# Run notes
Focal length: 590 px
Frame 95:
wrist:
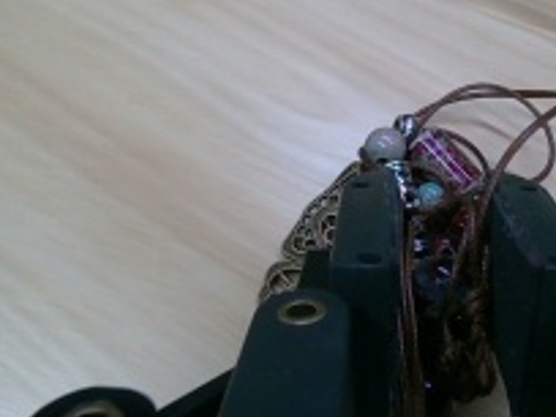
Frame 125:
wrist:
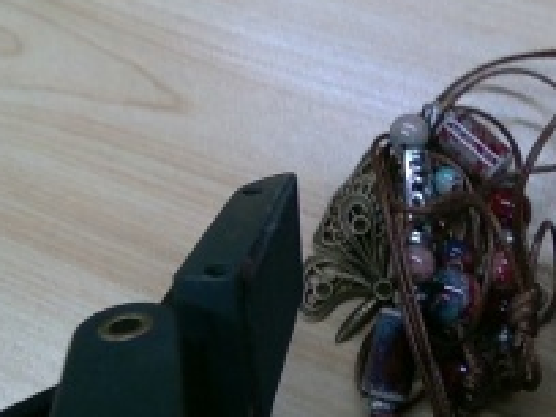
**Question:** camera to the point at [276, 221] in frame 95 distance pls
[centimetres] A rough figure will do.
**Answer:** About 12 centimeters.

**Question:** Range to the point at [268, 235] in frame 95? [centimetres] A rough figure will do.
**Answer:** Maybe 12 centimeters.

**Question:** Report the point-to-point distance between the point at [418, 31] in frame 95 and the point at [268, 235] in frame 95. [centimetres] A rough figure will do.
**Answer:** I get 7 centimeters.

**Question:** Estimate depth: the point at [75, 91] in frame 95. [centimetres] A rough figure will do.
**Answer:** About 15 centimeters.

